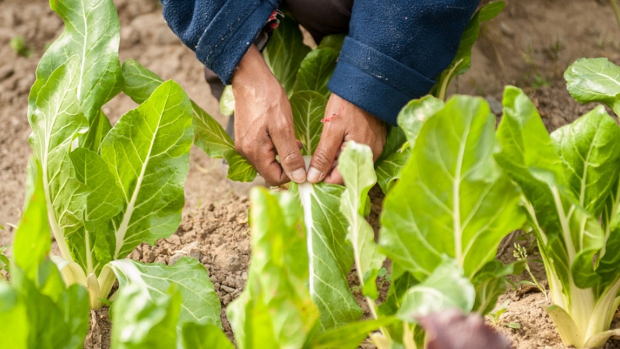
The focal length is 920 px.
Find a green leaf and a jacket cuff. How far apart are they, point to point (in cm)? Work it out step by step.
Green leaf: pixel (57, 147), depth ≈ 120.2 cm
Jacket cuff: pixel (376, 81), depth ≈ 128.3 cm
Offset in the image plane ≈ 43.2 cm
Depth offset = 128.3 − 120.2 = 8.1 cm
Distance = √(offset in the image plane² + depth offset²) = √(43.2² + 8.1²) = 44.0 cm
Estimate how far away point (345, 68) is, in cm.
130.5
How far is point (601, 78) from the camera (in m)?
1.227
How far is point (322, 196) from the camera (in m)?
1.310
